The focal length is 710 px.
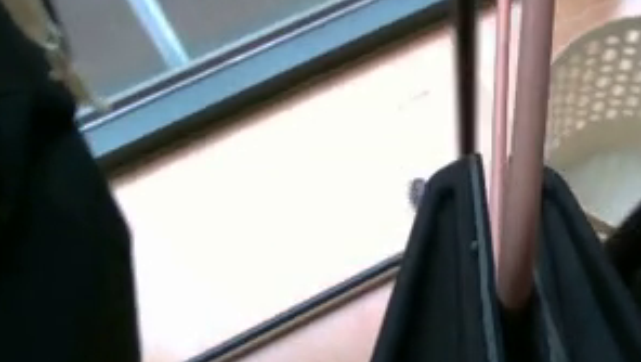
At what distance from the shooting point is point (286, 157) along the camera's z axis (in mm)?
1366

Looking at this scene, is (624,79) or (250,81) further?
(250,81)

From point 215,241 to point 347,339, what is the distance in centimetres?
31.0

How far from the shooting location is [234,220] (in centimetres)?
132.7

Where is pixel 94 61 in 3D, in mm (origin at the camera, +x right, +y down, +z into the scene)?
(-396, -211, 1357)

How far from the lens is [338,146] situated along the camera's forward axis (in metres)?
1.353

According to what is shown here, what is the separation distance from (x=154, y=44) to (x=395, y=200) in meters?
0.526

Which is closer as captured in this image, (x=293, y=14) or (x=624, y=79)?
(x=624, y=79)

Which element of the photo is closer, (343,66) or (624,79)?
(624,79)

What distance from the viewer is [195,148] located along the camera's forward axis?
1417 millimetres

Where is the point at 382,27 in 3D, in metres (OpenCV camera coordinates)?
(0.124, -0.300, 1.393)

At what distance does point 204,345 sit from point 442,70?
26.90 inches

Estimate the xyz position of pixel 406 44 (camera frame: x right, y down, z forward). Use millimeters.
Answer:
(177, -276, 1436)

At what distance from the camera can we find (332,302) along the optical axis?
1.209 m

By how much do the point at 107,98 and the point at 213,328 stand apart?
1.643 feet

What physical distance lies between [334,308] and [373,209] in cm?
19.5

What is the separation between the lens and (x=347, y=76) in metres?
1.426

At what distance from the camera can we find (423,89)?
54.05 inches

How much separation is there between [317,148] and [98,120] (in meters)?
0.419

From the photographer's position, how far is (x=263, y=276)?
126.1 centimetres

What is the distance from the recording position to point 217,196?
53.43 inches
